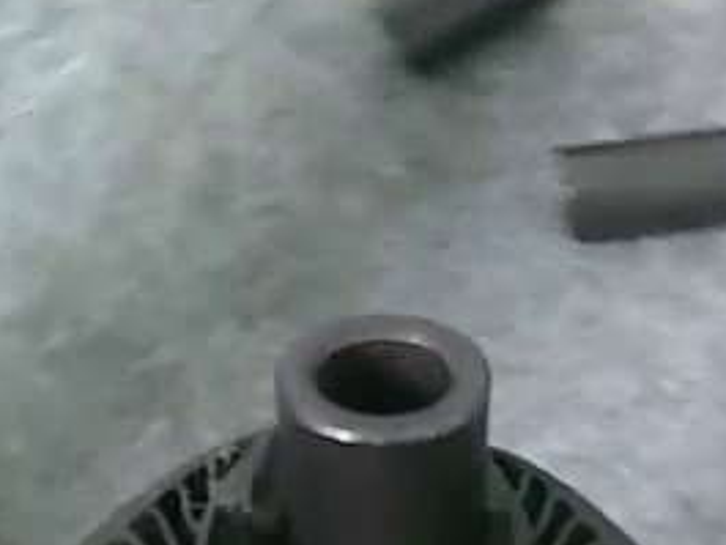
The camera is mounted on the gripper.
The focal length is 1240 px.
1. Compare the surface at (x=604, y=58) with the black sleeve at pixel (x=379, y=532): which one is closer to the camera?
(A) the black sleeve at pixel (x=379, y=532) (B) the surface at (x=604, y=58)
(A) the black sleeve at pixel (x=379, y=532)
2. How far away from the viewer does the surface at (x=694, y=497) sit?
(A) 10.5 centimeters (B) 21.4 centimeters (C) 15.0 centimeters (D) 7.4 centimeters
(B) 21.4 centimeters
3. Estimate, in the real 3D scene, the distance from the black sleeve at pixel (x=379, y=532) to the surface at (x=653, y=165).
(A) 26.3 centimeters (B) 6.0 centimeters (C) 12.6 centimeters
(C) 12.6 centimeters
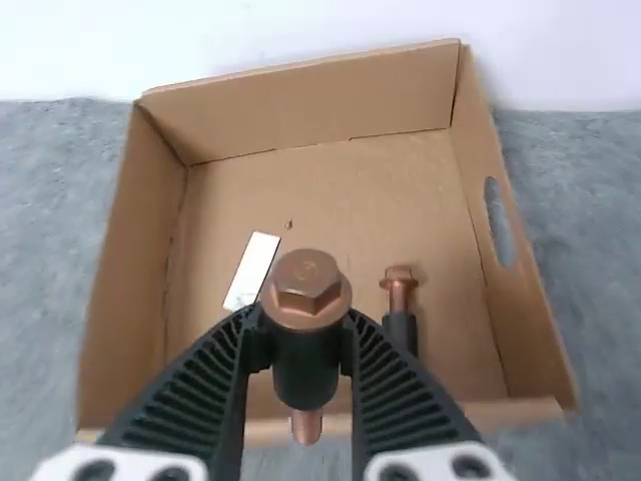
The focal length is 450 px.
4. Compare the open box at pixel (x=299, y=101) with the surface at (x=210, y=445): which one is closer to the camera?
(A) the open box at pixel (x=299, y=101) (B) the surface at (x=210, y=445)
(B) the surface at (x=210, y=445)
5. How far away from the viewer does the white slip at pixel (x=250, y=270) sit?
(A) 27.3 centimeters (B) 103.4 centimeters (C) 42.5 centimeters (D) 66.3 centimeters
(A) 27.3 centimeters
6. Estimate, in the real 3D scene, the distance from the white slip at pixel (x=250, y=270) to the open box at pixel (x=299, y=101).
(A) 10.7 centimeters (B) 7.3 centimeters (C) 5.0 centimeters
(A) 10.7 centimeters
